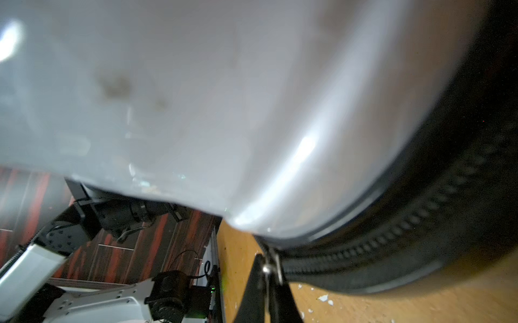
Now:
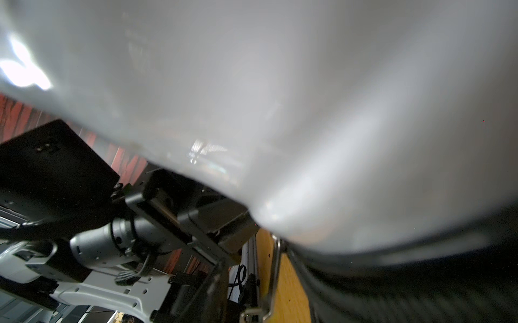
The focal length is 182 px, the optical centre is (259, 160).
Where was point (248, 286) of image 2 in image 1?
[212, 274]
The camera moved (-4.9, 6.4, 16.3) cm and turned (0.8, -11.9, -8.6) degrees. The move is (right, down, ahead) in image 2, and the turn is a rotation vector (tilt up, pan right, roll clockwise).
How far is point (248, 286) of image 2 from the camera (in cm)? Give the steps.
Match in image 1: (212, 274)
Lens distortion: small, but non-square pixels can throw off triangulation
Depth by eye ≈ 36.3 cm
